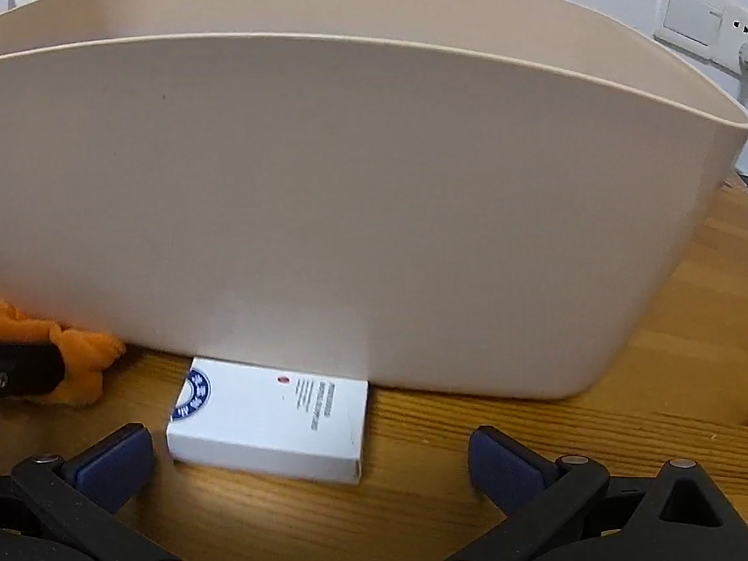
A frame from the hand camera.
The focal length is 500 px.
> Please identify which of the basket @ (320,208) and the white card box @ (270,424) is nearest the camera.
The basket
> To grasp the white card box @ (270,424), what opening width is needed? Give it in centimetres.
3.3cm
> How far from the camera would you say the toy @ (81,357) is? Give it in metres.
0.154m
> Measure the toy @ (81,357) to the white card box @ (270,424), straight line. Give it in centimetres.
7.0cm
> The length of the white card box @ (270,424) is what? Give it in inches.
2.3in
